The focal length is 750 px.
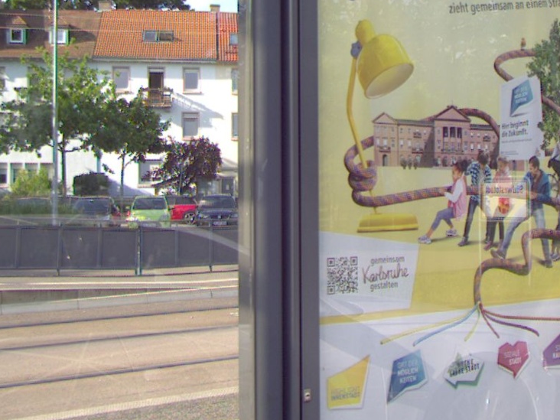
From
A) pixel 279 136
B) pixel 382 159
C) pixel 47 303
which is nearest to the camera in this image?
pixel 279 136

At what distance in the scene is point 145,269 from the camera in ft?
43.1

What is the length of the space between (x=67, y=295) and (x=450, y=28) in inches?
362

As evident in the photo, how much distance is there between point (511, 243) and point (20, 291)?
359 inches

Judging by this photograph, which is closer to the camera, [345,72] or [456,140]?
[345,72]

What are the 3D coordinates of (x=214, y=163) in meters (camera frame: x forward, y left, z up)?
(1.65, 0.14, 0.10)

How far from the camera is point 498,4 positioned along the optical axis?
83.9 inches

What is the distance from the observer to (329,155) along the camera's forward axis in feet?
5.54

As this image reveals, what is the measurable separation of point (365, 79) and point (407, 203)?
322mm

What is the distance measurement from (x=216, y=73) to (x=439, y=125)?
0.66 metres

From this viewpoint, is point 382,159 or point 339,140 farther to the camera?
point 382,159

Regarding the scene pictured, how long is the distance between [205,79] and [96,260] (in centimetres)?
1231

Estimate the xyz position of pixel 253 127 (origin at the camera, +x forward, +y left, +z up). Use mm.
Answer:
(1600, 55, 170)

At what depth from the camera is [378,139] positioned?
1.82m

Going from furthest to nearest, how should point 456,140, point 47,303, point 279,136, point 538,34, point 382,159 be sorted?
point 47,303
point 538,34
point 456,140
point 382,159
point 279,136

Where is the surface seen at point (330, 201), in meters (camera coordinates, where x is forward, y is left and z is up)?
(1.83, -0.12, 0.02)

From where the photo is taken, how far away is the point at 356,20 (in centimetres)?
190

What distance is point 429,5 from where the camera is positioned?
198 centimetres

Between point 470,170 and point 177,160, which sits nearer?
point 177,160

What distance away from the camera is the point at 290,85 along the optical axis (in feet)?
5.32

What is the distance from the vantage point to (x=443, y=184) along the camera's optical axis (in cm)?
202

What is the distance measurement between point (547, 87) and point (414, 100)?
54 centimetres

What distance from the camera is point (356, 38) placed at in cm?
188
